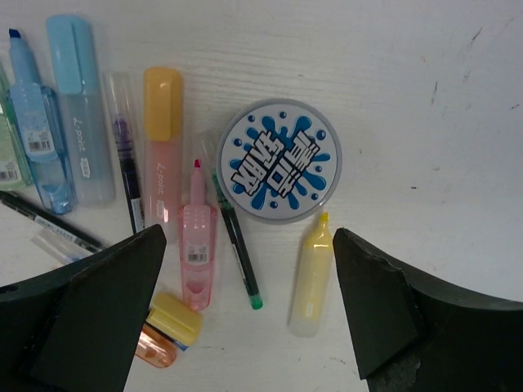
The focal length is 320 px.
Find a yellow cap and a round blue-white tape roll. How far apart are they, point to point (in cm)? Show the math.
Yellow cap: at (162, 82), depth ≈ 19.7 cm
Round blue-white tape roll: at (279, 165), depth ≈ 16.0 cm
Difference across the image ≈ 9.0 cm
Depth difference = 19.7 - 16.0 = 3.7 cm
Total distance = sqrt(difference across the image^2 + depth difference^2) = sqrt(9.0^2 + 3.7^2) = 9.7 cm
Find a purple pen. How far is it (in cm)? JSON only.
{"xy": [117, 81], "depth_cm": 20.7}
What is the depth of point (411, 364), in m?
0.07
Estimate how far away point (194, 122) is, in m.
0.22
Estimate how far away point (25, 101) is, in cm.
19.6
